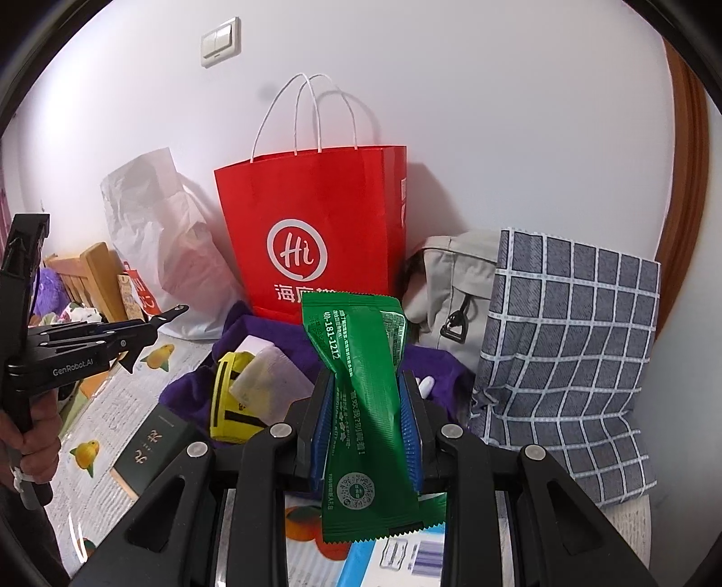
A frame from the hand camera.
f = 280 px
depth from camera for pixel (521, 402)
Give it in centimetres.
The camera is 27.2 centimeters from pixel (521, 402).

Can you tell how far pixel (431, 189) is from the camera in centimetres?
About 36.6 centimeters.

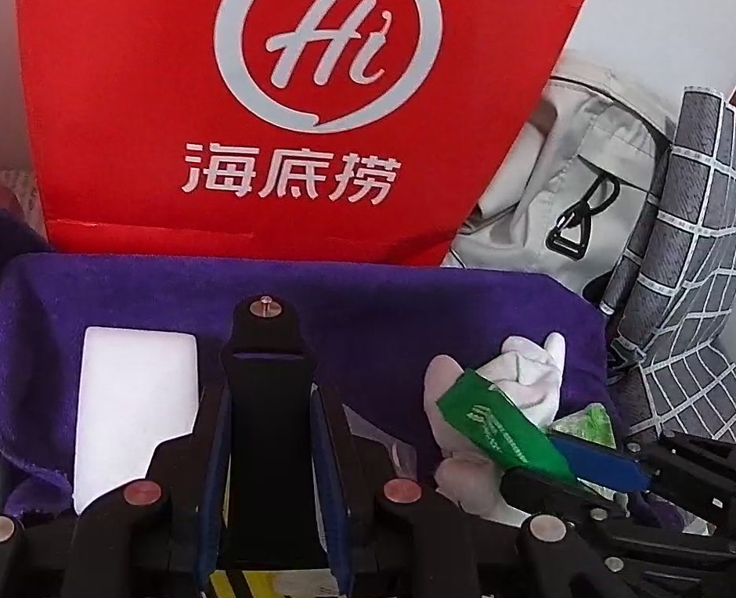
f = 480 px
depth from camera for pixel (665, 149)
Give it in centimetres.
The camera is 27.1 centimeters from pixel (665, 149).

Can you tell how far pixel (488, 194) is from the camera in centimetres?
About 29.3 centimeters.

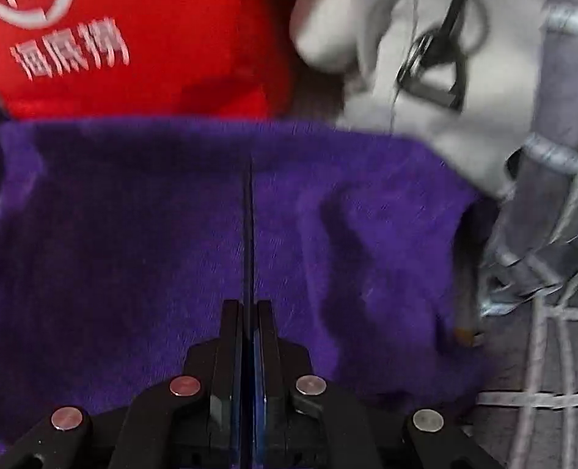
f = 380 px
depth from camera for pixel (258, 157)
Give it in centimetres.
The camera is 19.8 centimeters from pixel (258, 157).

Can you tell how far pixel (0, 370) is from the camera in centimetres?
About 16.6 centimeters.

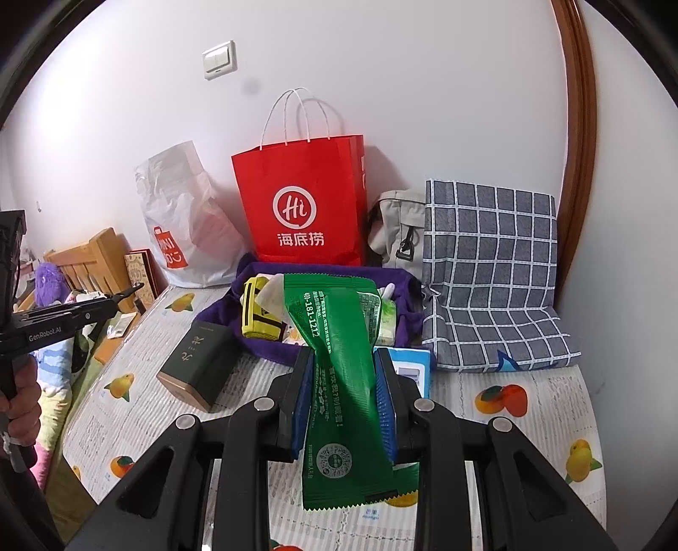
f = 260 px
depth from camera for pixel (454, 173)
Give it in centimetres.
The camera is 47.7 centimeters from pixel (454, 173).

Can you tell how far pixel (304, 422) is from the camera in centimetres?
About 7.9 centimeters.

